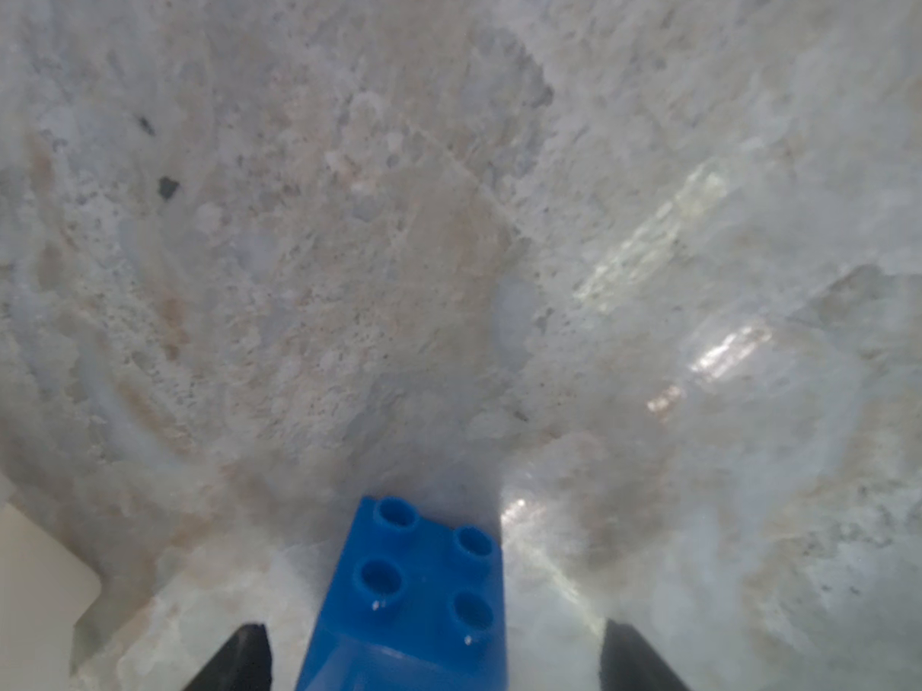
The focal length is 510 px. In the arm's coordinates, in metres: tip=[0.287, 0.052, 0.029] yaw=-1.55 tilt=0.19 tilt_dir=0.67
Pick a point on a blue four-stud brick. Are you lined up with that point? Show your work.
Blue four-stud brick: pixel (398, 663)
Spot straight below the gripper: (450, 653)
Error right in the image ≈ -0.008 m
Error up in the image ≈ 0.010 m
Image right, in the arm's axes = (cos(yaw), sin(yaw)) = (cos(-1.55), sin(-1.55)) = (0.021, -1.000)
Image up, in the arm's axes = (-sin(yaw), cos(yaw)) = (1.000, 0.021)
Move = error right × image right + error up × image up = -0.008 × (0.021, -1.000) + 0.010 × (1.000, 0.021) = (0.010, 0.008) m
Goal = tip + move = (0.287, 0.052) + (0.010, 0.008) = (0.297, 0.060) m
Length of the move = √(0.010² + 0.008²) = 0.013 m
Lined up (within 0.02 m)? 0.013 < 0.02, so yes
